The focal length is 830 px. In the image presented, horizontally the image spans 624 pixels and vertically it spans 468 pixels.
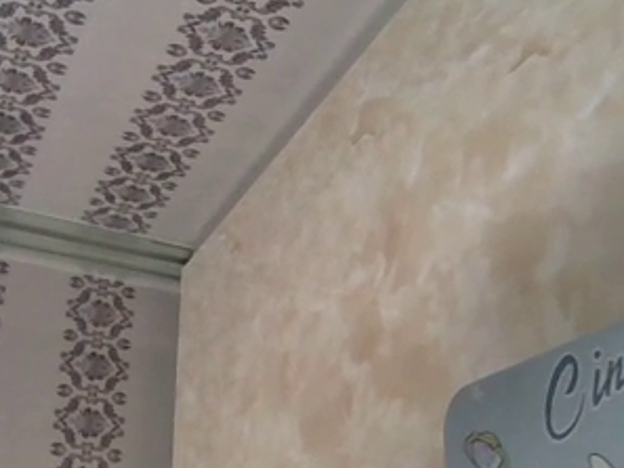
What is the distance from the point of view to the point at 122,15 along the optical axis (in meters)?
0.60

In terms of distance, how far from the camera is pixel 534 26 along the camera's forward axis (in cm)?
40.8

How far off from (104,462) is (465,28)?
54.6cm

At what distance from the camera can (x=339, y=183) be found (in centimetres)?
56.2

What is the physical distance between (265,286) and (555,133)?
0.31 m

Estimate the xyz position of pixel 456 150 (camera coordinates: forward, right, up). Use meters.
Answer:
(0.445, 0.076, 0.043)

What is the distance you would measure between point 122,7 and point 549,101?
1.106ft

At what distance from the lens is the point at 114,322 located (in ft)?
2.82

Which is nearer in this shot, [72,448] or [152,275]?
[72,448]

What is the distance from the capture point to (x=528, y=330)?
1.182 feet

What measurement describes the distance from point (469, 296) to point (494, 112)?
93 mm

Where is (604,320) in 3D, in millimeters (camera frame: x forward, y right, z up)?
(324, 113, -34)

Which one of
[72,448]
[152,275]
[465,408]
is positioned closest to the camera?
[465,408]

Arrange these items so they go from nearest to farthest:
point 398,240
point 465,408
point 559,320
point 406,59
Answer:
point 465,408 < point 559,320 < point 398,240 < point 406,59

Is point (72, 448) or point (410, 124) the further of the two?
point (72, 448)

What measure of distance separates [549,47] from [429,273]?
12.5 centimetres

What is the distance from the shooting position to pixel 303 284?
1.900 feet

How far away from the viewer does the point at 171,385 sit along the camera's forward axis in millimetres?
856

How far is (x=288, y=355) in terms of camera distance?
22.64 inches

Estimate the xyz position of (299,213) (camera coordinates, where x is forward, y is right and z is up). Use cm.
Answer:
(61.5, -1.0, 1.4)

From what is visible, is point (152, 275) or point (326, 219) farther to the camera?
point (152, 275)

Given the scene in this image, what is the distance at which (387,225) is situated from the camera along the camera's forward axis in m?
0.49

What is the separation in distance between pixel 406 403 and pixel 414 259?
80 mm
